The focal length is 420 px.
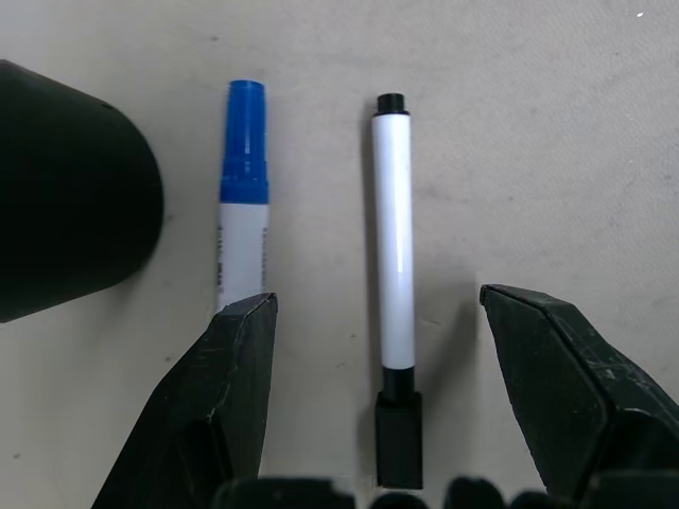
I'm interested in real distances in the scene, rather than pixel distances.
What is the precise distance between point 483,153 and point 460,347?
5.1cm

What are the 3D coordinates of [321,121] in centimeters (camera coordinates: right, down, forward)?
(-0.5, -3.6, 11.2)

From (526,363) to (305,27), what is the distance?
0.322 feet

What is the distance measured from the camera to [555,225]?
10.4cm

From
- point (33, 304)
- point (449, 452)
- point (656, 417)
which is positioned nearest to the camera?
point (656, 417)

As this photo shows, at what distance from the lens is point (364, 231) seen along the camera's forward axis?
0.11 m

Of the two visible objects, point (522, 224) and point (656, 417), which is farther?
point (522, 224)

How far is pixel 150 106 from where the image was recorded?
0.12m

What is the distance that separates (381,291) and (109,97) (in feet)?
0.31

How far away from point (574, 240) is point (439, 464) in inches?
2.76

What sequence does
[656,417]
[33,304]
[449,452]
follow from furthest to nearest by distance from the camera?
1. [449,452]
2. [33,304]
3. [656,417]

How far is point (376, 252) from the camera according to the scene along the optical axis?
0.11m

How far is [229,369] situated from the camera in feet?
0.22

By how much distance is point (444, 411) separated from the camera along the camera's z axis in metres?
0.11

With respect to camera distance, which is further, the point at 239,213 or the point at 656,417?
the point at 239,213

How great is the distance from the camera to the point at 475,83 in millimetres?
104

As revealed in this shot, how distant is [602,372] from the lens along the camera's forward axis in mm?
65

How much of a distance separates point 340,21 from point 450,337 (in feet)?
0.29

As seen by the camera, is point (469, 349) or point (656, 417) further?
point (469, 349)

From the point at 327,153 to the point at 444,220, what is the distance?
36 mm

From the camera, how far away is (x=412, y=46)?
0.346 feet

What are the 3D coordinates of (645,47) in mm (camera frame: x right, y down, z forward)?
(72, -49, 97)

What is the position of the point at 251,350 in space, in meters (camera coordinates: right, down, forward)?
(-0.018, 0.019, 0.085)
